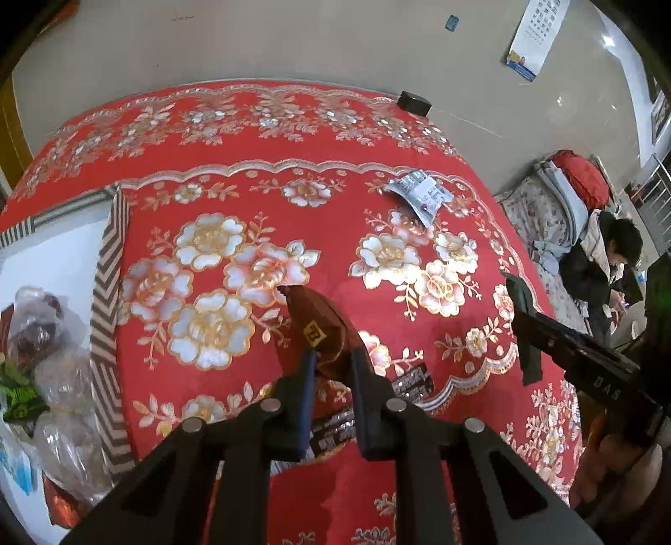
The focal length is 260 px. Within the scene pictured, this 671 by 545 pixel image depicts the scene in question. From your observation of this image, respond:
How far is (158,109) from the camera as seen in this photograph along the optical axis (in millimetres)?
266

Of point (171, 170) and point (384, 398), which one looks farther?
point (171, 170)

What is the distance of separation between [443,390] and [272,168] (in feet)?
0.881

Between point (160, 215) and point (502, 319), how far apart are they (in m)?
0.358

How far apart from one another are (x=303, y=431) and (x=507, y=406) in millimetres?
230

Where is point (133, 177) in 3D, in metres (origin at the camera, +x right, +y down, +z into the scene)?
(-0.215, -0.121, 0.198)

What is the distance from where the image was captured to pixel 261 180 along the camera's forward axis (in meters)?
0.236

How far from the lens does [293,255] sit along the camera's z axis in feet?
0.673

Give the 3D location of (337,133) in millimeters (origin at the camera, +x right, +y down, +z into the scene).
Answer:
(8, -218, 315)

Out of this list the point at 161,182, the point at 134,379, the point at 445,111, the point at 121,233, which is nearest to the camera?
the point at 134,379

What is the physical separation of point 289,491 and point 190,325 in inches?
5.08

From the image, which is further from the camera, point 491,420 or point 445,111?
point 445,111

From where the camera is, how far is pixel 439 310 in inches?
8.59

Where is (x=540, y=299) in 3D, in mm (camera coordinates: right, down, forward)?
(296, 15, 277)

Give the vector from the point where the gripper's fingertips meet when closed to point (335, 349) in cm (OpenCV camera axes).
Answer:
(0.2, -0.3, 0.0)

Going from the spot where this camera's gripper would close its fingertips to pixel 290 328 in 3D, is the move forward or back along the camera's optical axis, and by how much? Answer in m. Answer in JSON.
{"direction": "forward", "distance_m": 0.047}

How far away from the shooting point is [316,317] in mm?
141

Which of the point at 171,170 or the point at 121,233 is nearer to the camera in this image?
the point at 121,233

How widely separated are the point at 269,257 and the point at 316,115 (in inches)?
10.86

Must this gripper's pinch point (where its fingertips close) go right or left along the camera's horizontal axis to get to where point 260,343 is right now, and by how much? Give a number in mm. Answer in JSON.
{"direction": "left", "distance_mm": 48}

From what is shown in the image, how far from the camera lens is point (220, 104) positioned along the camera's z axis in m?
0.297

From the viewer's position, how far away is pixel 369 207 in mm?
255

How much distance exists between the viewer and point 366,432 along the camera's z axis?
0.069 metres

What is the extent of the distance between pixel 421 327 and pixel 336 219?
4.87 inches

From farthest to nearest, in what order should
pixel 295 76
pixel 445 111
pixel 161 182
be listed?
pixel 445 111 → pixel 295 76 → pixel 161 182

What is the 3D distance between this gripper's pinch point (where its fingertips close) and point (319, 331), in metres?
0.015

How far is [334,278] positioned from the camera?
20.5 cm
